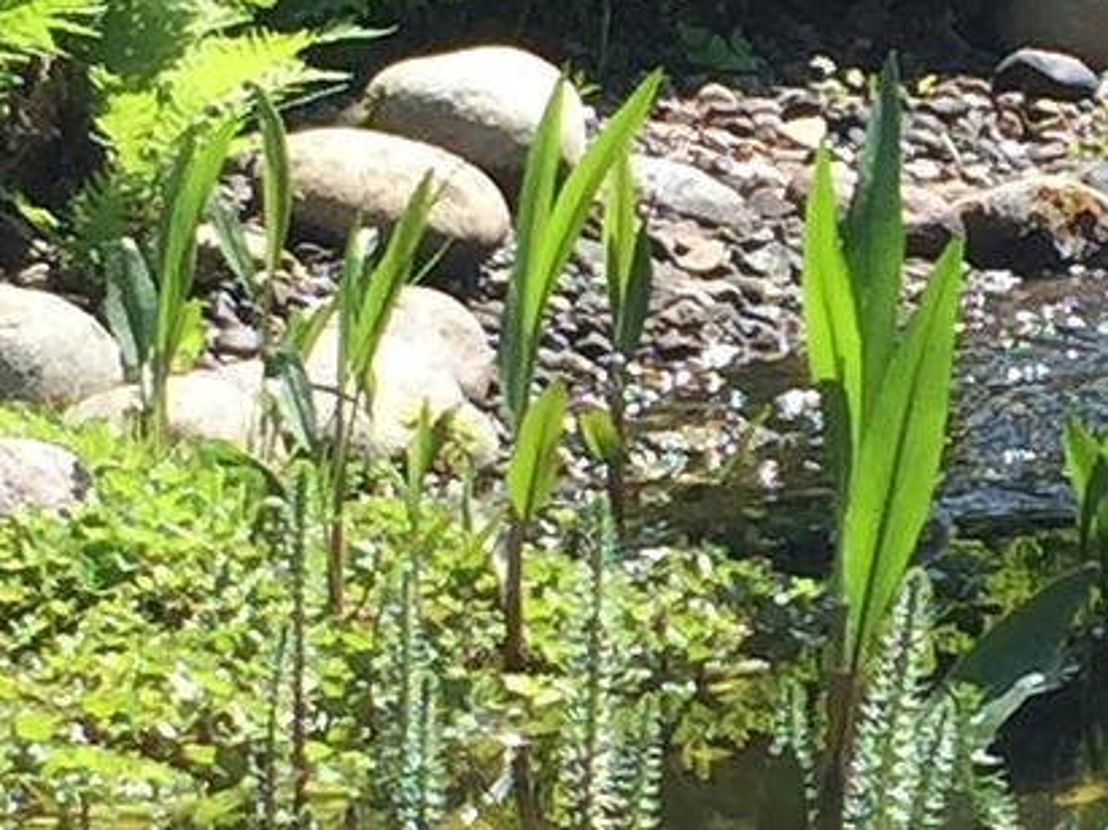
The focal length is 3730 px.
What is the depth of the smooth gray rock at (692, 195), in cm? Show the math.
Edges: (635, 180), (750, 212)
True size ≈ 24.5 cm
Size in the image = √((750 − 635)² + (212 − 180)²) = 119 px
Distance from the camera = focal length × true size / size in the image = 3730 × 24.5 / 119 = 767.9 cm
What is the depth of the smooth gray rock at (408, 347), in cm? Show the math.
Edges: (329, 320), (494, 354)
True size ≈ 27.8 cm
Size in the image = √((494 − 329)² + (354 − 320)²) = 168 px
Distance from the camera = focal length × true size / size in the image = 3730 × 27.8 / 168 = 617.2 cm
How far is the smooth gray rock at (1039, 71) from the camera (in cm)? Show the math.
Edges: (996, 67), (1101, 85)
True size ≈ 25.6 cm
Size in the image = √((1101 − 996)² + (85 − 67)²) = 107 px
Distance from the camera = focal length × true size / size in the image = 3730 × 25.6 / 107 = 892.4 cm
